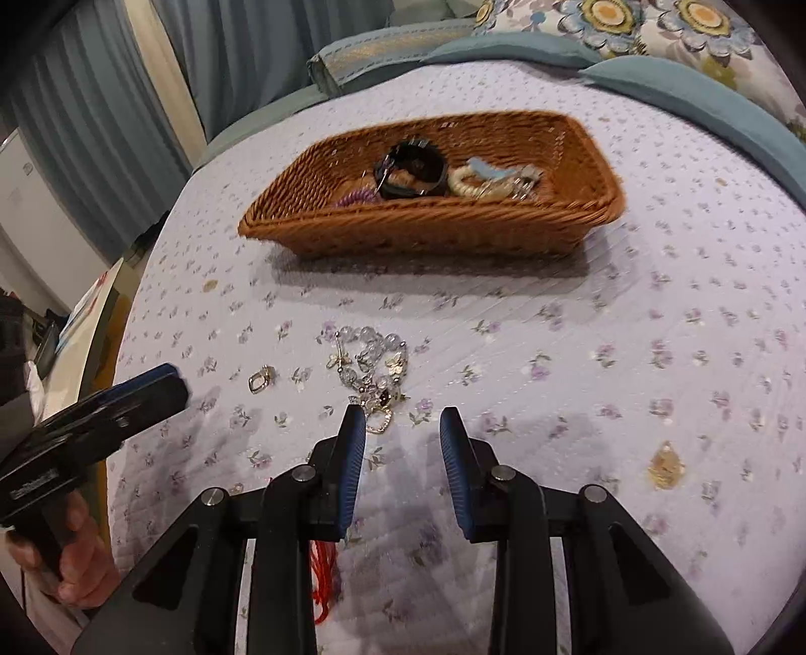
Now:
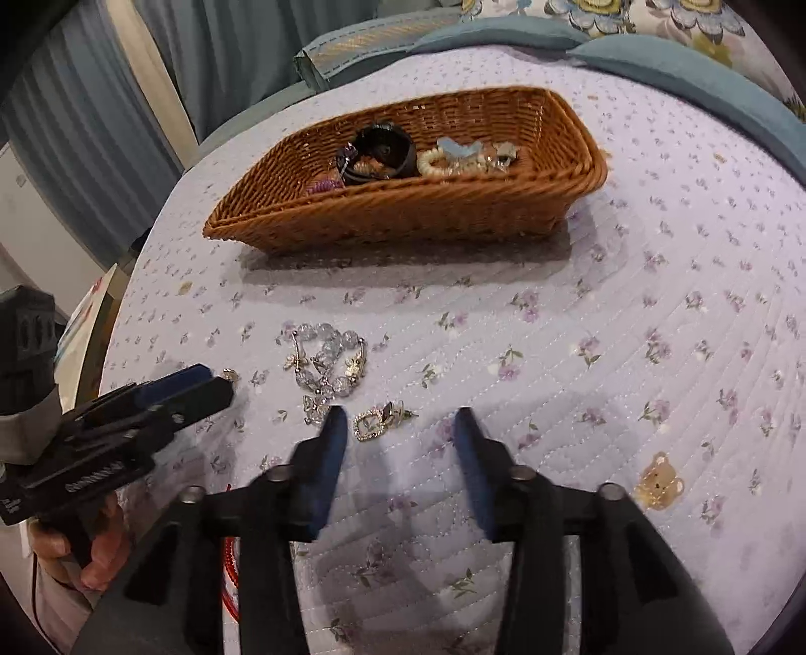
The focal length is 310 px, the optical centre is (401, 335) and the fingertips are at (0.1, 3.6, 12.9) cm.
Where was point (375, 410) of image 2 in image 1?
[420, 406]
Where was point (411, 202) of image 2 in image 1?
[453, 220]
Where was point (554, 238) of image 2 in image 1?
[574, 256]
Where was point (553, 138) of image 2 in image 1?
[574, 165]
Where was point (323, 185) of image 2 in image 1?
[358, 194]
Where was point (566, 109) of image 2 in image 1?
[587, 139]
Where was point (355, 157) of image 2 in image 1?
[390, 169]
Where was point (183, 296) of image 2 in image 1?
[209, 293]
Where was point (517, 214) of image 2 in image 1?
[546, 236]
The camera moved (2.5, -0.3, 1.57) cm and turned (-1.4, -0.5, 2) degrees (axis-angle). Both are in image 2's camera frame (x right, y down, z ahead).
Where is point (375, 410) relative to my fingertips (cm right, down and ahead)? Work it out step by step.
Match in image 1: (420, 406)
Lens distortion: small
With the camera's turn undone = (420, 406) rotated by (1.4, 0.5, -2) degrees = (425, 397)
Shift in x = 425 - 375 = 50 px
Pixels from centre = 425 - 401 = 24 px
Depth = (focal length · move right - pixels from centre · move ahead) / shift = (310 · 2.5 - 24 · 1.57) / 50 = (775 - 37.68) / 50 = 737.32 / 50 = 14.7 cm
Right of the camera = (x - centre x) · depth / focal length = (375 - 401) · 14.7 / 310 = -1.2 cm
Down from the camera = (y - centre y) · depth / focal length = (410 - 335) · 14.7 / 310 = 3.6 cm
From the fingertips = (right, down, depth) - fingertips = (-1.2, 3.6, 14.7) - (0.1, 3.6, 12.9) = (-1.3, 0.0, 1.8) cm
Between the fingers? no
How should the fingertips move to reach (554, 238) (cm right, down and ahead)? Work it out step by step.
Match in image 1: (574, 256)
Lens distortion: too large to triangulate
Estimated depth ≈ 17.0 cm
Right of the camera ≈ 9.6 cm
Down from the camera ≈ -6.0 cm
From the fingertips = (right, down, depth) - fingertips = (9.6, -6.0, 17.0) - (0.1, 3.6, 12.9) = (9.5, -9.6, 4.1) cm
Between the fingers? no
